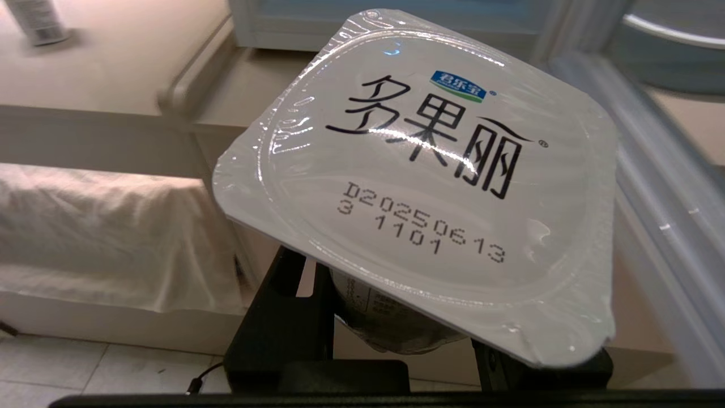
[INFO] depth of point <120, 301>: 79 cm
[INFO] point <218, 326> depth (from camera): 87 cm
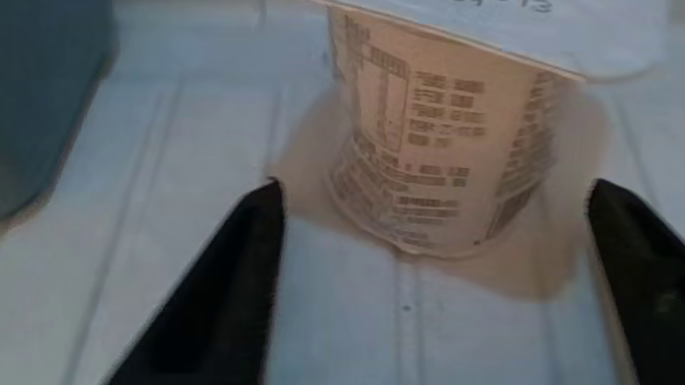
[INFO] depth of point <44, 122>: 15 cm
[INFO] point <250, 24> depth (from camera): 19 cm
